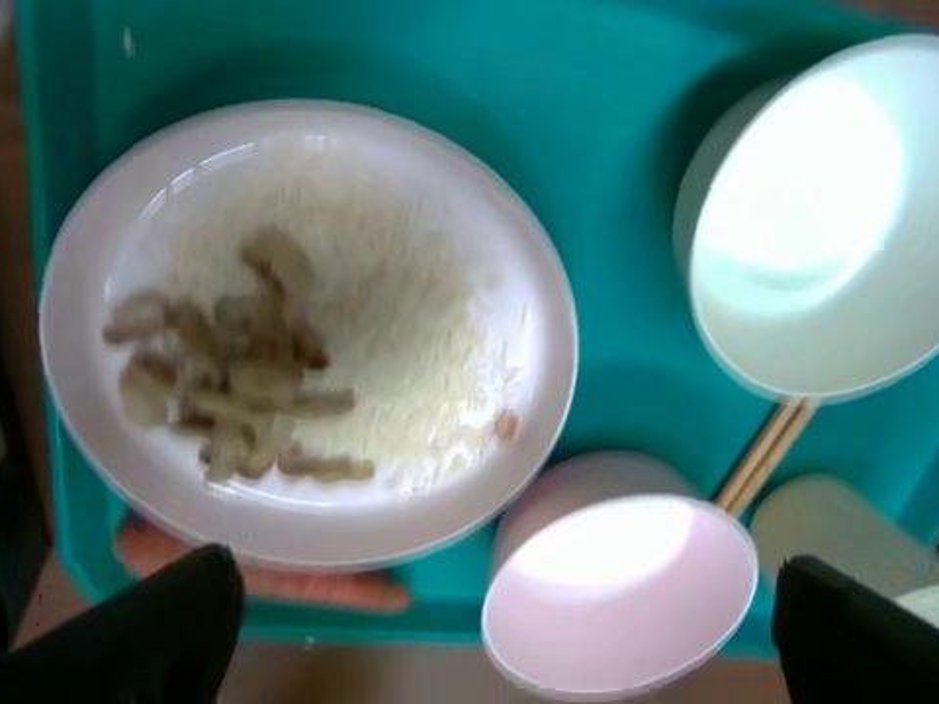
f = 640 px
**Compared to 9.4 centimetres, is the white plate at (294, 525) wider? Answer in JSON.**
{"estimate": true}

